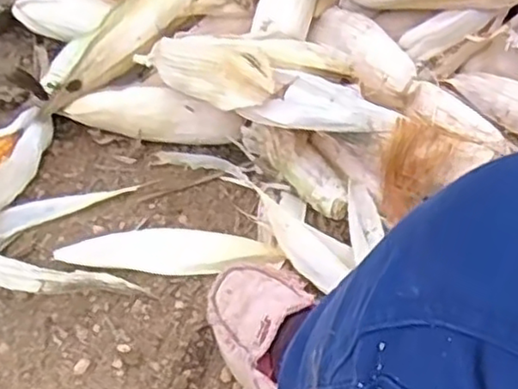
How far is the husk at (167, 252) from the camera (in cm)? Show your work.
Opposite edges: (53, 252), (280, 252)
True size ≈ 22.6 cm
Size in the image = 280 - 53 = 227 px
Focal length ≈ 650 px
Distance = focal length · true size / size in the image = 650 · 22.6 / 227 = 64.7 cm
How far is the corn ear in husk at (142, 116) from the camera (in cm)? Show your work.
Opposite edges: (64, 110), (240, 132)
True size ≈ 19.9 cm
Size in the image = √((240 - 64)² + (132 - 110)²) = 177 px
Distance = focal length · true size / size in the image = 650 · 19.9 / 177 = 73.1 cm
